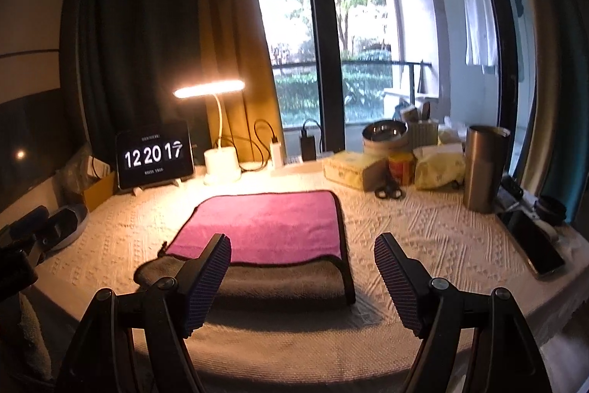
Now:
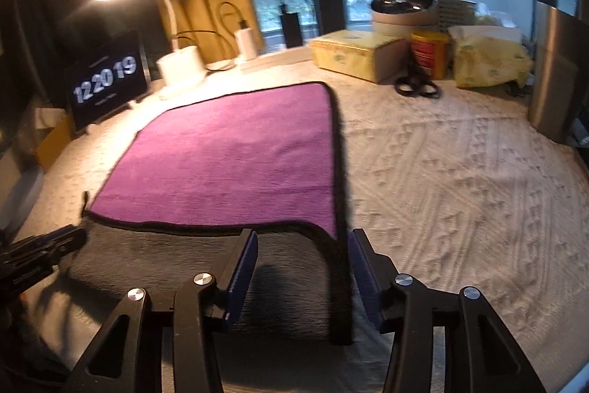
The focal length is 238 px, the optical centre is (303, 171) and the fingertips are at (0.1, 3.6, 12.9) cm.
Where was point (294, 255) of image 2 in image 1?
[324, 270]
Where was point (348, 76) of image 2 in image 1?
[346, 187]
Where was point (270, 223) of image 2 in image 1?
[311, 259]
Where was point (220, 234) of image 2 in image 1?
[284, 266]
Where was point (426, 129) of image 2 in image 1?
[391, 218]
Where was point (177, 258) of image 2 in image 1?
[261, 278]
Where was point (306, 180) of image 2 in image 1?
[326, 244]
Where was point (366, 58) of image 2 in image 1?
[358, 175]
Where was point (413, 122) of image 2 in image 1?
[384, 215]
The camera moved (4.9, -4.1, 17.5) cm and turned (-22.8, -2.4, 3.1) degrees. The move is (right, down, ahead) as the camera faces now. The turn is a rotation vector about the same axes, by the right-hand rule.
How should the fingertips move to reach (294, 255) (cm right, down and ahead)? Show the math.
In image 1: (324, 270)
Lens distortion: too large to triangulate
Depth ≈ 12.4 cm
Right of the camera ≈ -0.5 cm
Down from the camera ≈ 4.6 cm
Offset = (right, down, depth) − fingertips = (-0.5, 4.6, 12.4) − (0.1, 3.6, 12.9) = (-0.6, 1.0, -0.5) cm
Is that point where the fingertips would close? yes
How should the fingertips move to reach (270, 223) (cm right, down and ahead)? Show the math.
In image 1: (311, 259)
Lens distortion: too large to triangulate
Depth ≈ 15.4 cm
Right of the camera = (x − centre x) × depth ÷ focal length = (270 − 303) × 15.4 ÷ 238 = -2.1 cm
Down from the camera = (y − centre y) × depth ÷ focal length = (223 − 171) × 15.4 ÷ 238 = 3.4 cm
Offset = (right, down, depth) − fingertips = (-2.1, 3.4, 15.4) − (0.1, 3.6, 12.9) = (-2.2, -0.2, 2.5) cm
Is that point where the fingertips would close? no
